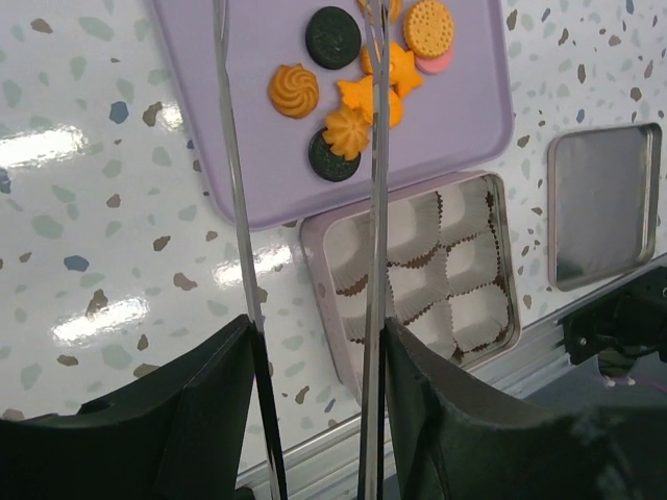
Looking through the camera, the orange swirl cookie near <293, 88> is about 31.8 centimetres away.
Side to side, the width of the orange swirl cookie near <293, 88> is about 3.9 centimetres.
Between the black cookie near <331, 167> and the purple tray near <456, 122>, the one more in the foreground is the black cookie.
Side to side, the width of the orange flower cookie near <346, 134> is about 3.6 centimetres.
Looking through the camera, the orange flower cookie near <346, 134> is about 33.0 centimetres away.
